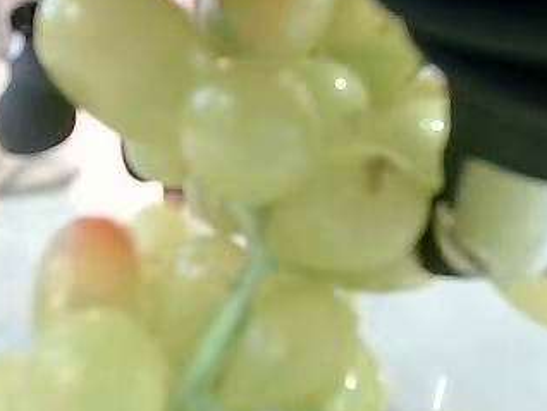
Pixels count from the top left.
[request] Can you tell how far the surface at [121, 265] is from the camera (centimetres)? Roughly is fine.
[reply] 9 cm
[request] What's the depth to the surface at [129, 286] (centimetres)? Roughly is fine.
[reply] 9 cm
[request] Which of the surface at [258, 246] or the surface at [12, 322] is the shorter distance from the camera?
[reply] The surface at [258, 246]
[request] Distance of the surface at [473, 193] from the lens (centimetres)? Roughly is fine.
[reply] 7 cm
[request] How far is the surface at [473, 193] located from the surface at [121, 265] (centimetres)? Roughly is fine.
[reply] 6 cm
